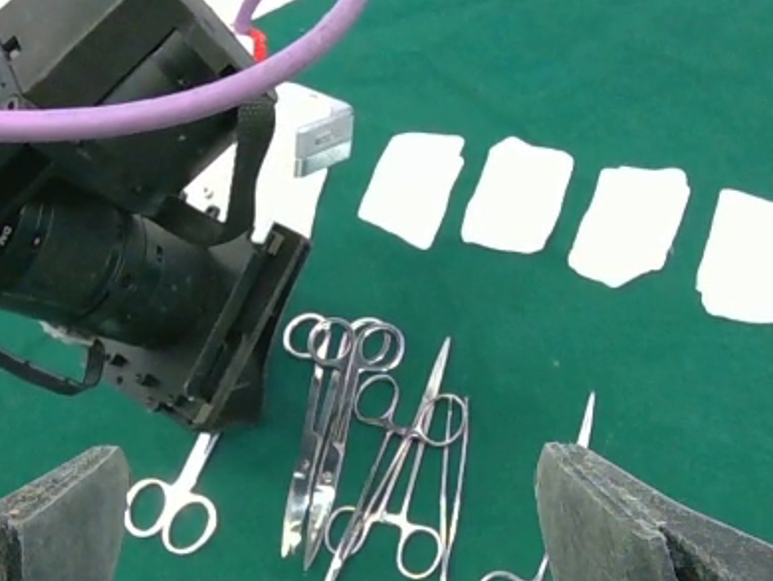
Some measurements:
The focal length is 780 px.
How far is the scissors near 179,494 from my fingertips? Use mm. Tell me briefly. From the fingertips, the distance to the scissors near 179,494 comes to 288 mm.
